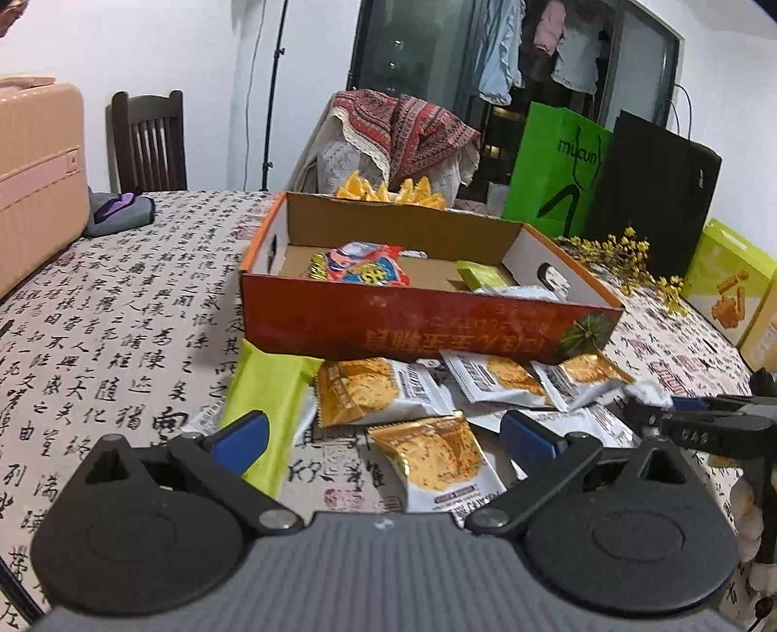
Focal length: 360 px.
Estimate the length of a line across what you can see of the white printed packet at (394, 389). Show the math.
True span ≈ 8.4 cm
Endpoints: (317, 395), (438, 386)
Span in pixels = √((438 − 317)² + (395 − 386)²) = 121 px
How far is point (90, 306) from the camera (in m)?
0.270
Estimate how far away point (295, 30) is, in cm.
125.4
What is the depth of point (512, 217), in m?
0.668
